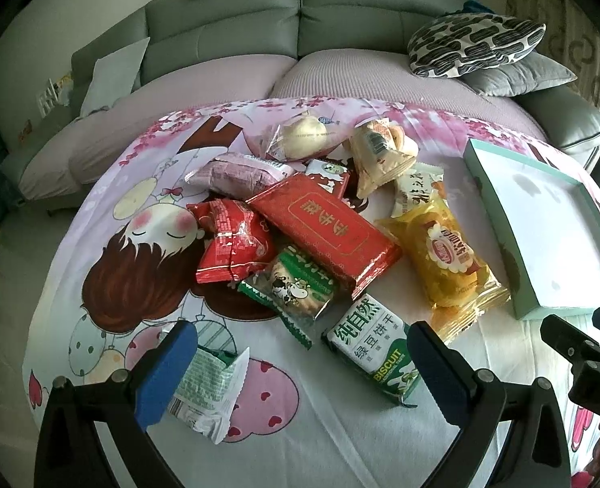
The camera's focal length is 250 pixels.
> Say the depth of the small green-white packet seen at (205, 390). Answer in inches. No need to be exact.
around 5 inches
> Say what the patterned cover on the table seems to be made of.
The patterned table cover seems to be made of fabric.
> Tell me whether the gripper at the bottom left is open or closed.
The gripper at the bottom left is open, with its jaws spread wide apart.
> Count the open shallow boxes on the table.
There is one open shallow box on the table.
